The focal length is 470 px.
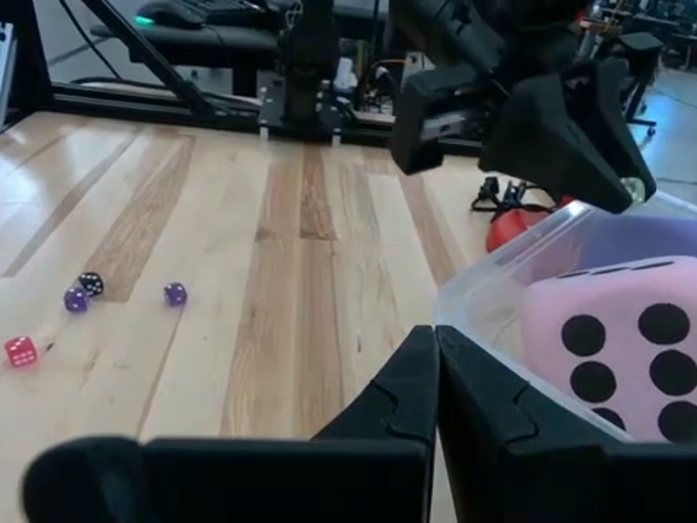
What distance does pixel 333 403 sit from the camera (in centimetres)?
32.6

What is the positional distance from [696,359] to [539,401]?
143mm

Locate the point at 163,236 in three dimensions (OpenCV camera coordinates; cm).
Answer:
(-17.6, -2.4, 46.9)

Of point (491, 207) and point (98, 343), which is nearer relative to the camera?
point (98, 343)

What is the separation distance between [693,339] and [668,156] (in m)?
4.369

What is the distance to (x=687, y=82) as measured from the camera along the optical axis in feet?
16.720

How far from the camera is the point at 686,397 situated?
166 millimetres

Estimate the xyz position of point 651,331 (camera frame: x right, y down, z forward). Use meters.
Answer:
(0.116, 0.027, 0.171)

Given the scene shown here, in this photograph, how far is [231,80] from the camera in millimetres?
1015

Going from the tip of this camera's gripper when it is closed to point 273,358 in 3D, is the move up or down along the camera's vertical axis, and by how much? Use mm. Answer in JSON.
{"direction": "down", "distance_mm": 52}

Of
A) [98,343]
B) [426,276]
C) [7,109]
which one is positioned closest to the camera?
[98,343]

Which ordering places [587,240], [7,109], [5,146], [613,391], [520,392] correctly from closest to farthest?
[520,392], [613,391], [587,240], [5,146], [7,109]

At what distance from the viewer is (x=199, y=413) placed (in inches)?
12.14

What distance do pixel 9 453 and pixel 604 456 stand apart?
32.9 centimetres

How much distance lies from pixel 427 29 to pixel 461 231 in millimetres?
294

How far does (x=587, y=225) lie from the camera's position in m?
0.267

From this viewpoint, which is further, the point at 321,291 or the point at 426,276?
the point at 426,276

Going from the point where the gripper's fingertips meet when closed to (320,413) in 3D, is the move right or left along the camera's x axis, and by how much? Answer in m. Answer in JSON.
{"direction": "left", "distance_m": 0.039}

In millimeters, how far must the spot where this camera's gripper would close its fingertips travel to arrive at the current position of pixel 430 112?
146

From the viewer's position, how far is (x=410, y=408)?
0.215 ft

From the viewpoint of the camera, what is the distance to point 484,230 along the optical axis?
0.555 meters

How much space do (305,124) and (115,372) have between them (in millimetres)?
487

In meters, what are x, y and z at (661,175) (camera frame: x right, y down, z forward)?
(2.270, -0.629, 3.230)

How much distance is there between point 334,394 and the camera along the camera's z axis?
332 mm

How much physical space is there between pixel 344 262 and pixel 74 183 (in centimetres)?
30.8

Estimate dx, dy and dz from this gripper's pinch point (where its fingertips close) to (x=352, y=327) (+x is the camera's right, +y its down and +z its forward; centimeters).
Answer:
(-1.7, 3.5, 28.3)

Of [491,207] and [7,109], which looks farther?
[7,109]
